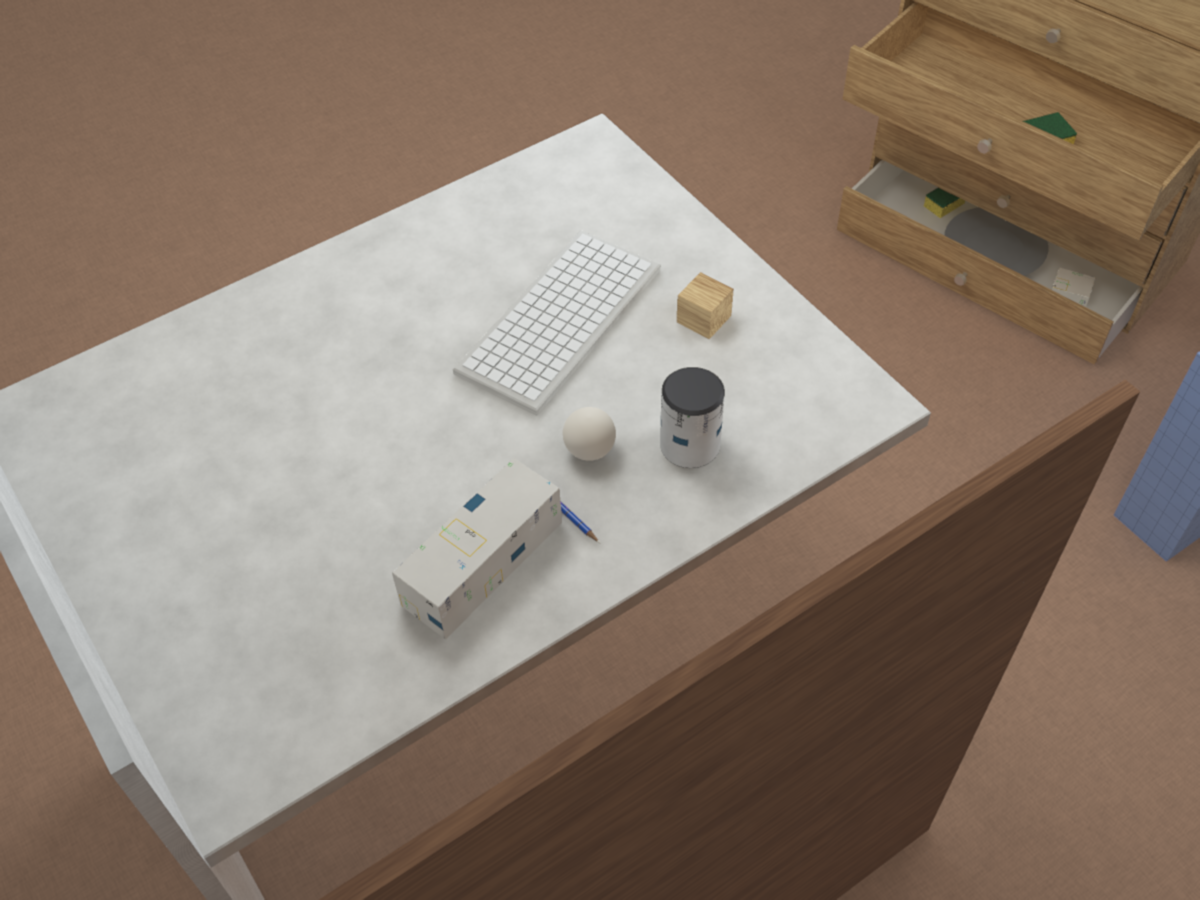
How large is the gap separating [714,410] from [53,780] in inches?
60.18

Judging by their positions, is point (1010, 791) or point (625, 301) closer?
point (625, 301)

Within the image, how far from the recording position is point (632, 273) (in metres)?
1.778

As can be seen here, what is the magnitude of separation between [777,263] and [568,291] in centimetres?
144.4

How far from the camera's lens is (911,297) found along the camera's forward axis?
9.960ft

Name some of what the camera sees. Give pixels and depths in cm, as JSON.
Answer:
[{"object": "cube", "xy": [704, 305], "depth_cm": 169.2}, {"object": "ball", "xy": [589, 433], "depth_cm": 156.2}]

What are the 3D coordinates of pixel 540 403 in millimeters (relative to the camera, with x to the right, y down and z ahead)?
(-74, -58, 1648)

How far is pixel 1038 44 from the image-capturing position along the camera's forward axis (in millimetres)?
2626

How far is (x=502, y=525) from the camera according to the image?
1.469 m

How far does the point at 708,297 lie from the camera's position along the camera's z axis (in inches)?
66.93

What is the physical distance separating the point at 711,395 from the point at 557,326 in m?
0.286

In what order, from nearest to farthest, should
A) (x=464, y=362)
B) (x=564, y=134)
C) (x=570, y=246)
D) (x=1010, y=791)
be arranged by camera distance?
(x=464, y=362), (x=570, y=246), (x=564, y=134), (x=1010, y=791)

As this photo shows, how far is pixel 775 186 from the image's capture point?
327.2 centimetres

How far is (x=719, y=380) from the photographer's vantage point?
154.1 cm

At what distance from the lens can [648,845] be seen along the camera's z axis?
138.3cm

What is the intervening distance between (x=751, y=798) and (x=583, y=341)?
1.992 ft

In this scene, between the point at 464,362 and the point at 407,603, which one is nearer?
the point at 407,603

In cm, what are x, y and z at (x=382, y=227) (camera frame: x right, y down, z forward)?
(-30.8, -31.5, 186.6)
